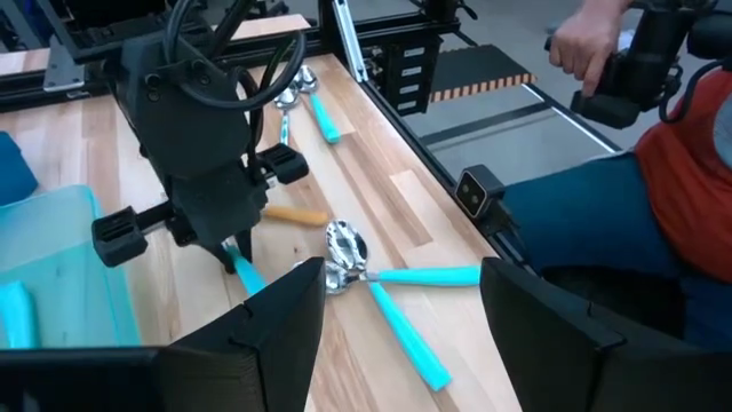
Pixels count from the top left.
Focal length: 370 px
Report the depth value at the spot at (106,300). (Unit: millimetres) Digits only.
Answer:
347
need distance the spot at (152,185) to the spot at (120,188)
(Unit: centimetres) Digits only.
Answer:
3.7
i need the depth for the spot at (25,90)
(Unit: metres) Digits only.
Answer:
0.532
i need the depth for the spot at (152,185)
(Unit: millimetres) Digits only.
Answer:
444
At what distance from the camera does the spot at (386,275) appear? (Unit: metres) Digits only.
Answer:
0.365
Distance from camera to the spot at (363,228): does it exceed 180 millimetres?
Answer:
yes
